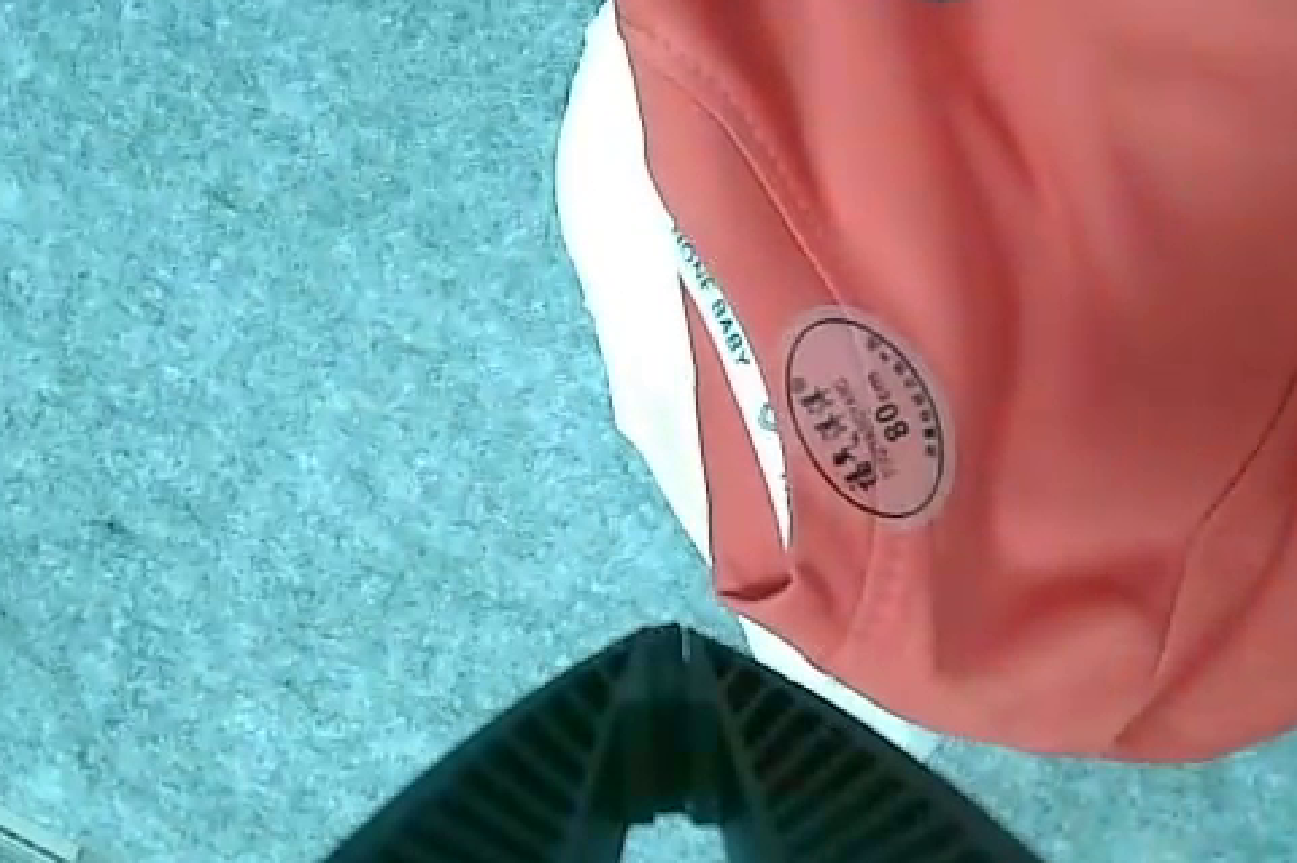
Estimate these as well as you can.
Operator: Compare the white garment @ (632, 260) with the round size sticker: which one is closer to the camera?
Robot: The round size sticker.
Operator: How much jaw opening does the round size sticker require?
Robot: About 22 mm.
Operator: Longest visible extent of the round size sticker?
Robot: About 36 mm.
